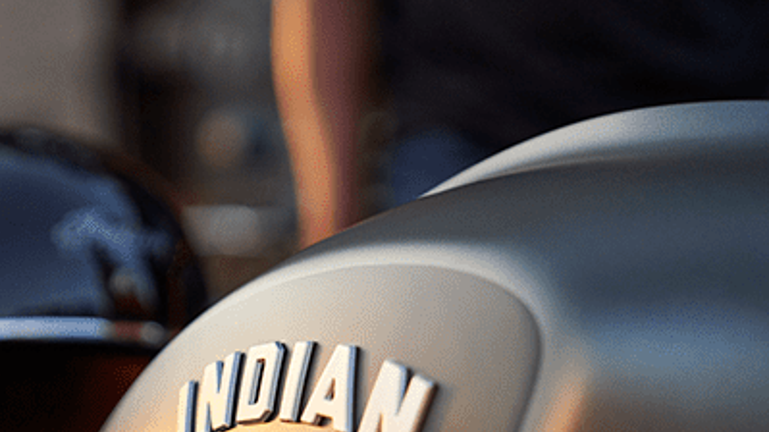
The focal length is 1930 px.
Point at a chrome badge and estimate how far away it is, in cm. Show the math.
Location: (284, 398)
Edge pixels: (182, 392), (428, 404)
Apparent size = √((428 − 182)² + (404 − 392)²) = 246 px
Real size ≈ 12.1 cm
Depth = focal length × real size ÷ apparent size = 1930 × 12.1 ÷ 246 = 94.9 cm
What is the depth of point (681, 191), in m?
0.90
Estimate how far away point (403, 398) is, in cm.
90.5
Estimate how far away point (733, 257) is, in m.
0.87
